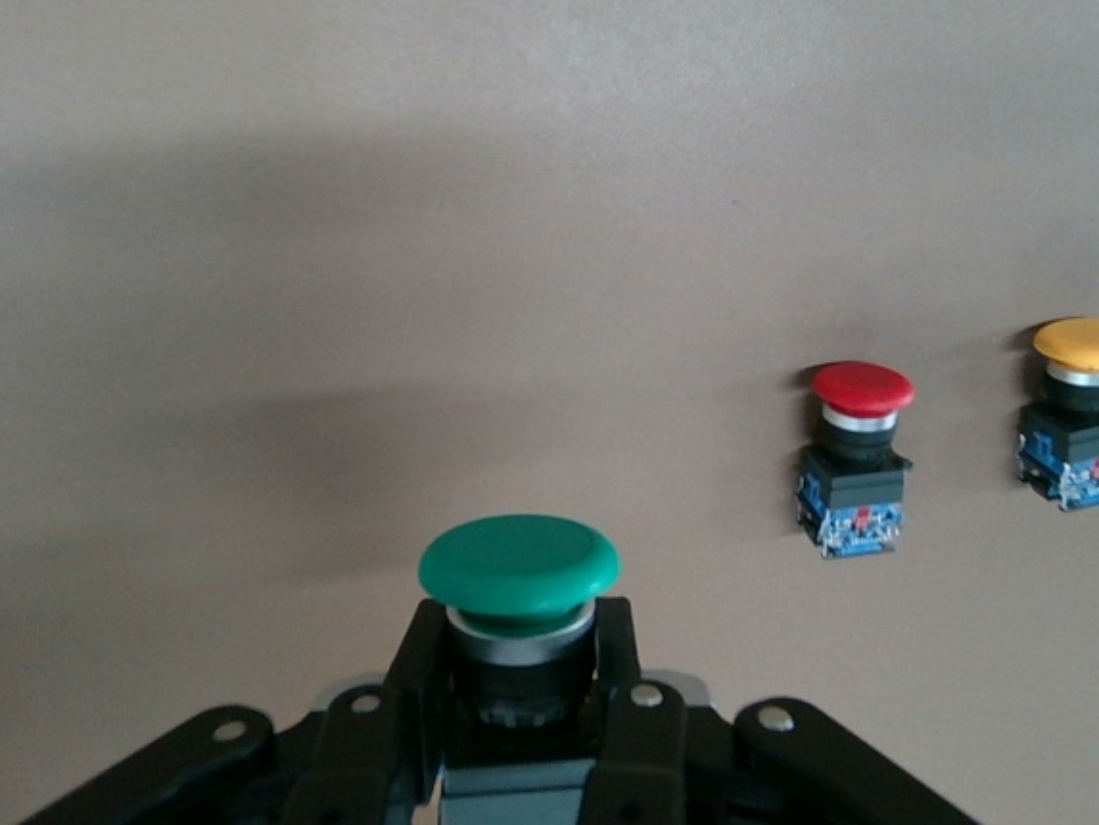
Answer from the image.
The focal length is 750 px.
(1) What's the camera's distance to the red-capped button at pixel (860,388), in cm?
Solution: ~29.2 cm
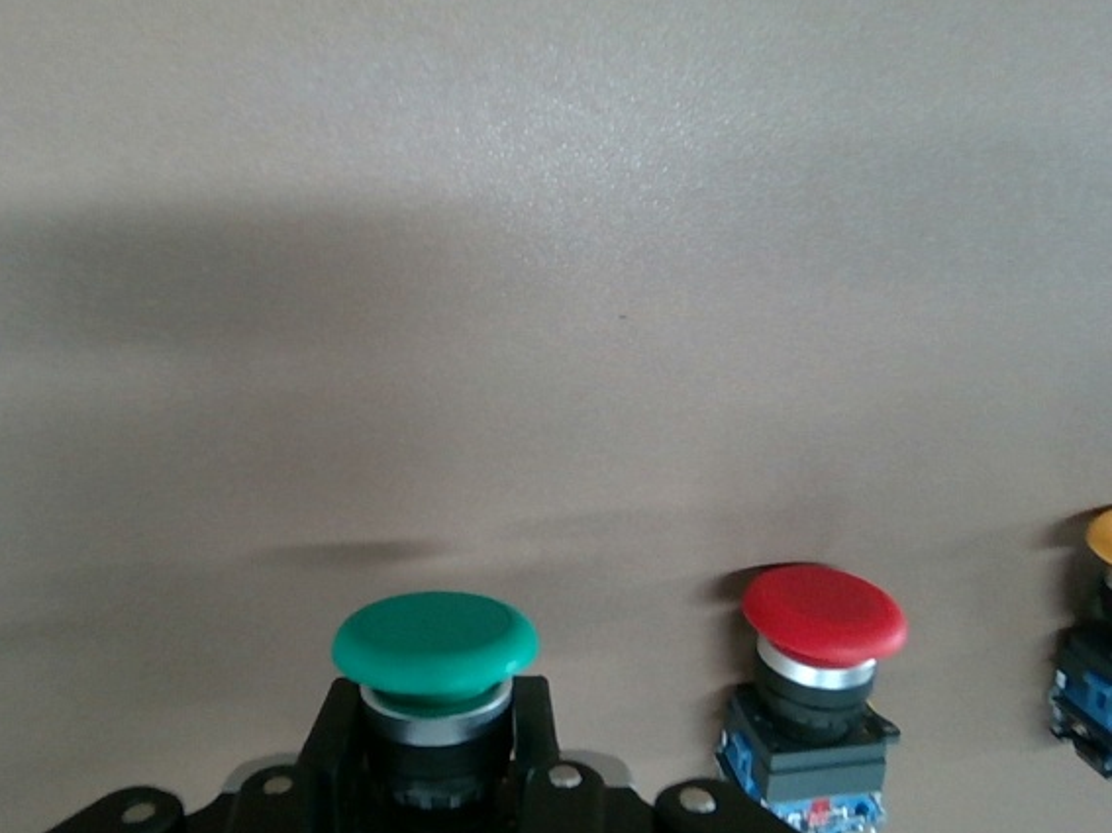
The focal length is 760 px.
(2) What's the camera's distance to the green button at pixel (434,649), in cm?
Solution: ~13.3 cm
